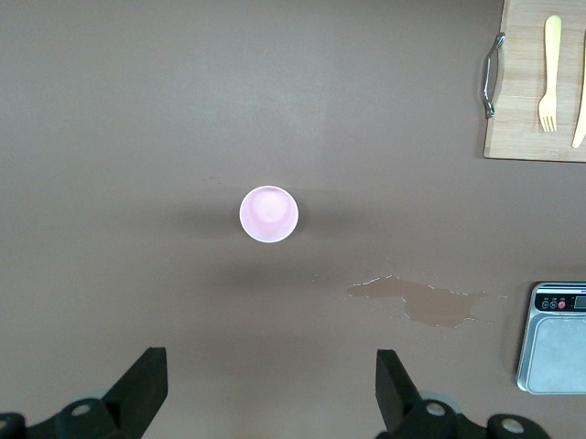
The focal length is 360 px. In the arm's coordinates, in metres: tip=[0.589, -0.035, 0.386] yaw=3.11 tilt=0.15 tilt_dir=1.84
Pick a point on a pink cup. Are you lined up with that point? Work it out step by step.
Pink cup: at (269, 212)
Going straight down, the gripper lands at: (276, 206)
Offset right in the picture ≈ -0.011 m
Offset up in the picture ≈ -0.009 m
Picture right, in the arm's axes = (cos(yaw), sin(yaw)) = (cos(3.11), sin(3.11)) = (-1.000, 0.032)
Picture up, in the arm's axes = (-sin(yaw), cos(yaw)) = (-0.032, -1.000)
Move = offset right · picture right + offset up · picture up = -0.011 · (-1.000, 0.032) + (-0.009) · (-0.032, -1.000) = (0.011, 0.009) m
Goal = tip + move = (0.589, -0.035) + (0.011, 0.009) = (0.600, -0.026) m
Length of the move = √(0.011² + 0.009²) = 0.014 m
Lined up (within 0.02 m)? 0.014 < 0.02, so yes
